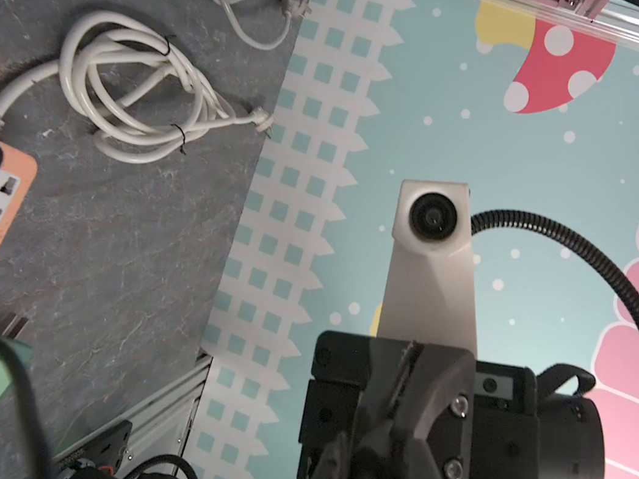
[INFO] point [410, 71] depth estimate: 0.694 m.
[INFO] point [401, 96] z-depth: 0.697 m.
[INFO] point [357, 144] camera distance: 0.716 m.
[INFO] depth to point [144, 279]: 0.504 m.
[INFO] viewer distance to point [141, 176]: 0.439 m.
